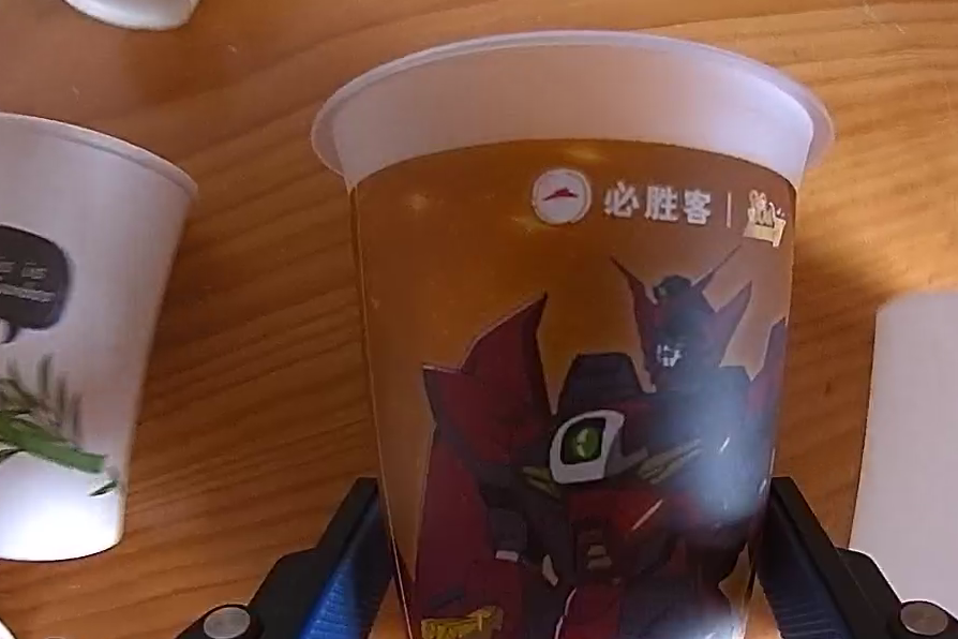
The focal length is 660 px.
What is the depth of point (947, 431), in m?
0.121
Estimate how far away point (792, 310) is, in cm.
17.0
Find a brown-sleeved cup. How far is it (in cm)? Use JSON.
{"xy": [575, 210], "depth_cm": 7.5}
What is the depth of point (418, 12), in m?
0.176
